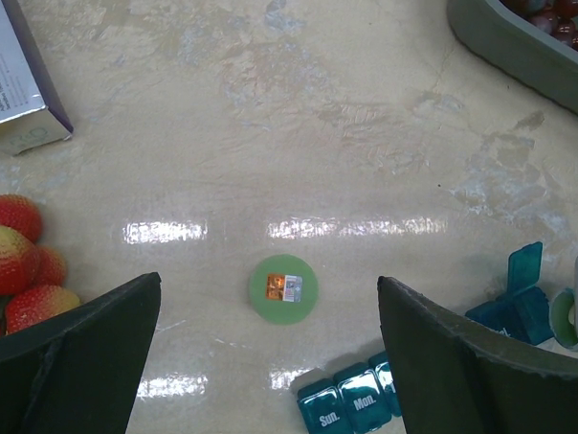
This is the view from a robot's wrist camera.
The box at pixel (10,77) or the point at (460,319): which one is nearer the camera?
the point at (460,319)
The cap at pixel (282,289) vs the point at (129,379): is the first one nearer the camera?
no
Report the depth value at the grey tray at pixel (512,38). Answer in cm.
It's roughly 28 centimetres from the lens.
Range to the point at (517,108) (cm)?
It's 32 centimetres away.
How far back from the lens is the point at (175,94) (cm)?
I'd say 29 centimetres.
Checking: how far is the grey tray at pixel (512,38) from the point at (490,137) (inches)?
Approximately 3 inches.
